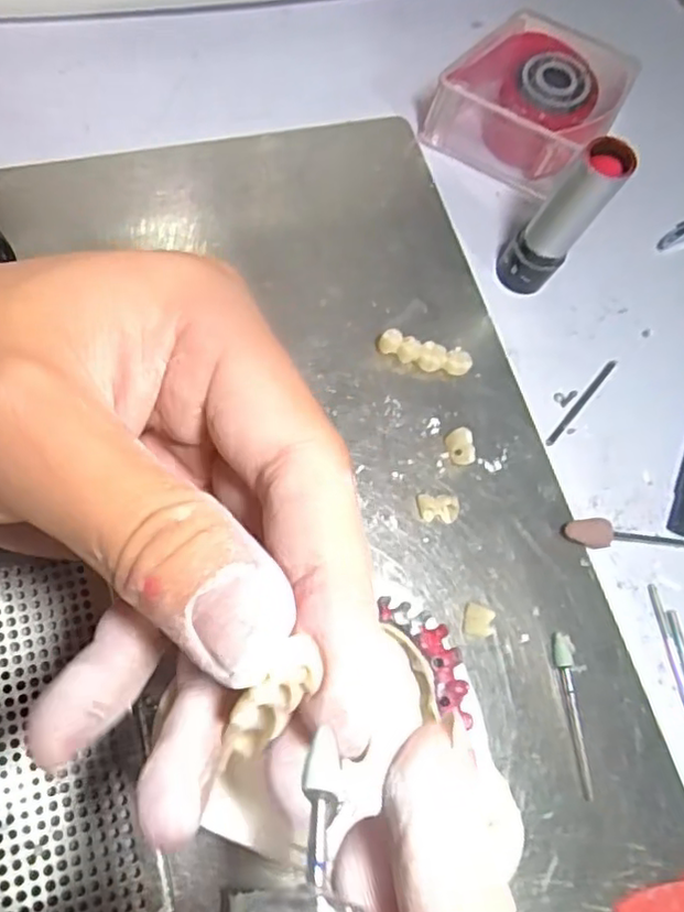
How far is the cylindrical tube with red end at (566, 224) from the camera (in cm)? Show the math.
Edge pixels: (627, 144), (505, 287)
Real size ≈ 6.4 cm
Size in the image = √((627 - 505)² + (287 - 144)²) = 188 px
Focal length ≈ 680 px
Distance = focal length × real size / size in the image = 680 × 6.4 / 188 = 23.1 cm
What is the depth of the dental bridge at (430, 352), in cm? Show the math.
Edge pixels: (377, 340), (471, 368)
Real size ≈ 3.4 cm
Size in the image = √((471 - 377)² + (368 - 340)²) = 98 px
Distance = focal length × real size / size in the image = 680 × 3.4 / 98 = 23.6 cm
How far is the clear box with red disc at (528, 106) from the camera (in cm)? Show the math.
Edge pixels: (459, 57), (605, 135)
Real size ≈ 6.4 cm
Size in the image = √((605 - 459)² + (135 - 57)²) = 166 px
Distance = focal length × real size / size in the image = 680 × 6.4 / 166 = 26.2 cm
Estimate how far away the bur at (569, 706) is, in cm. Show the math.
Edge pixels: (562, 632), (585, 800)
Real size ≈ 5.1 cm
Size in the image = √((585 - 562)² + (800 - 632)²) = 170 px
Distance = focal length × real size / size in the image = 680 × 5.1 / 170 = 20.4 cm
